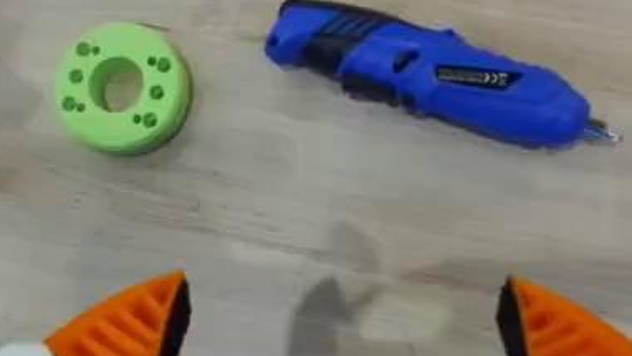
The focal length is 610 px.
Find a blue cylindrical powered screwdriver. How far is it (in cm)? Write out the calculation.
Pixel: (406, 65)
Edge pixels: (273, 25), (605, 123)
Size in the image = sqrt((605 - 273)^2 + (123 - 25)^2) = 346 px
True size: about 22.1 cm
Distance from the camera = focal length * true size / size in the image = 610 * 22.1 / 346 = 39.0 cm
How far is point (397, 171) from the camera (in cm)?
40.2
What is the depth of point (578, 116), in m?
0.356
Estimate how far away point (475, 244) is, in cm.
39.5
